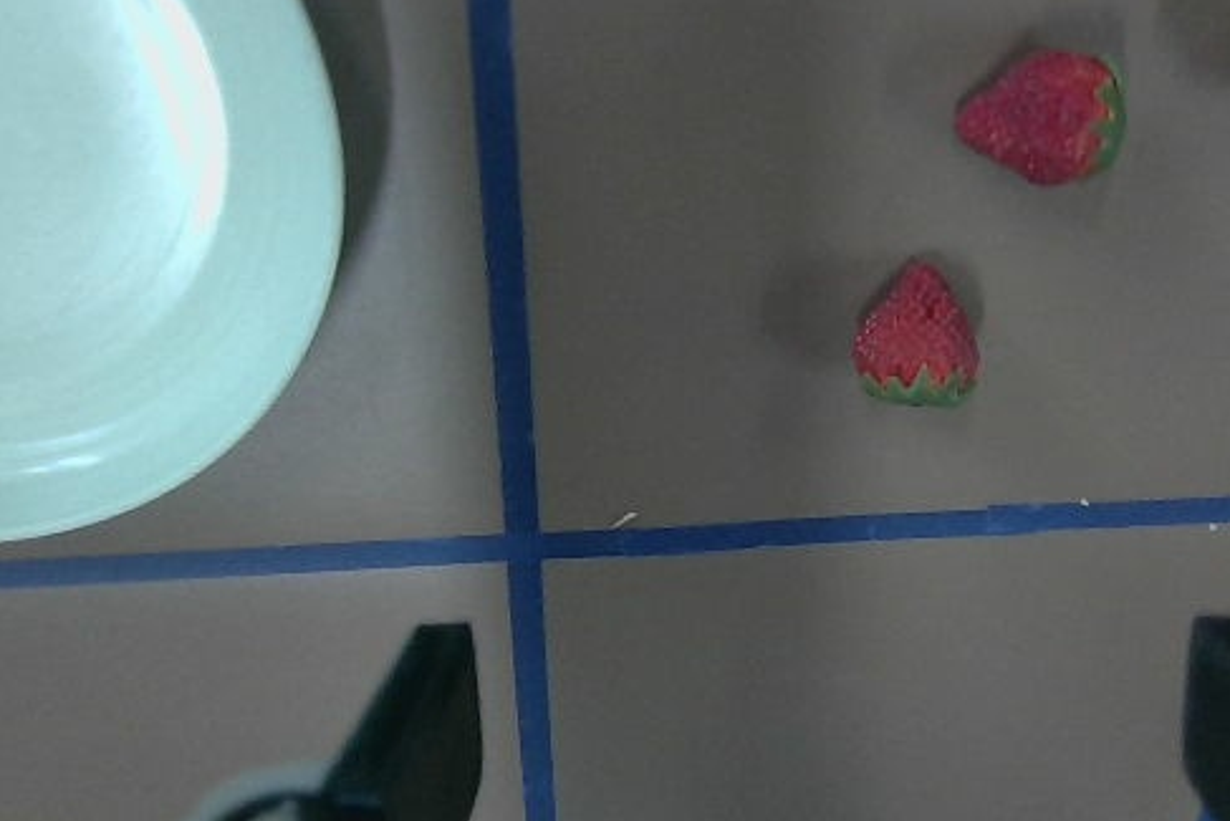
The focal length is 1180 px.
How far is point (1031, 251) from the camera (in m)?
0.31
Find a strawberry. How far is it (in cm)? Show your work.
Position in the image: (913, 344)
Opposite edges: (872, 308), (972, 385)
Size in pixels = √((972 − 872)² + (385 − 308)²) = 126 px
Physical size ≈ 3.2 cm
Depth = focal length × physical size / size in pixels = 1180 × 3.2 / 126 = 30.0 cm
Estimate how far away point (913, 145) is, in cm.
29.5
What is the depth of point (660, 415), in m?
0.32
